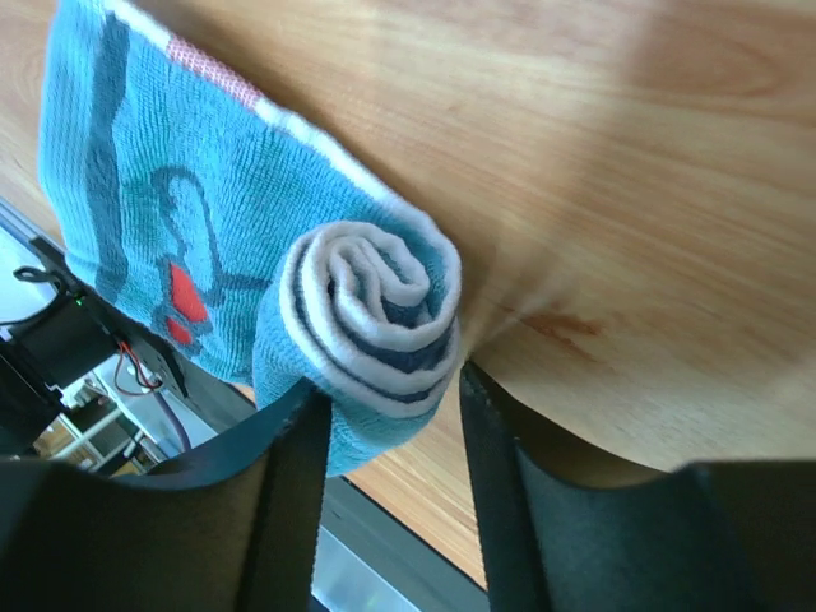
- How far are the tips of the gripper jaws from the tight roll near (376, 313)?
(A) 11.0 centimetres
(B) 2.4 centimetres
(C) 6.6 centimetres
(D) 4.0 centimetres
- D
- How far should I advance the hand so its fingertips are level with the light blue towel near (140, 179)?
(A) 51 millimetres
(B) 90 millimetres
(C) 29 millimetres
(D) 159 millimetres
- A
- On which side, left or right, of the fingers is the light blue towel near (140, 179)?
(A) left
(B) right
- A
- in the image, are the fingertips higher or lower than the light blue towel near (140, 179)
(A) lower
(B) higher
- A
